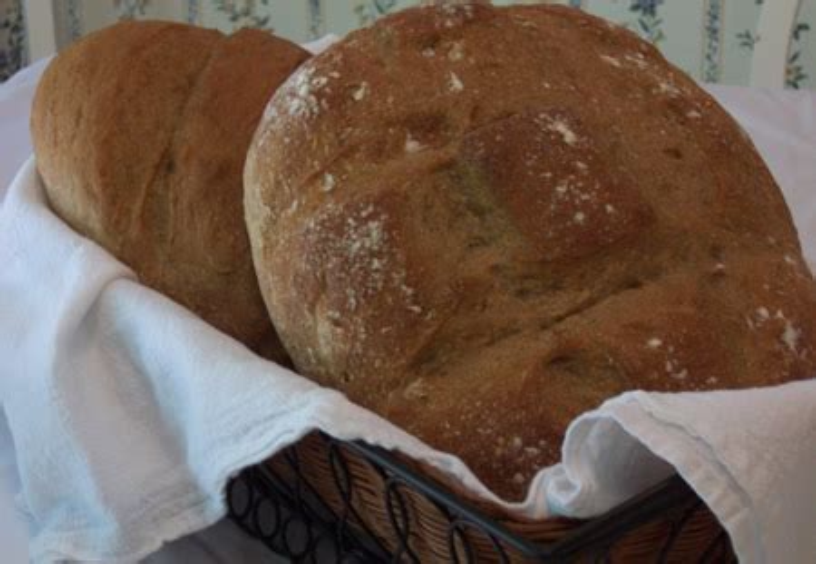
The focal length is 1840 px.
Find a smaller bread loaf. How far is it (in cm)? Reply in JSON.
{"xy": [165, 156], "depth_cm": 90.6}
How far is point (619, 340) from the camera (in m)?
0.76
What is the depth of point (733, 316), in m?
0.78
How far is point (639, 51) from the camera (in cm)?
86.8
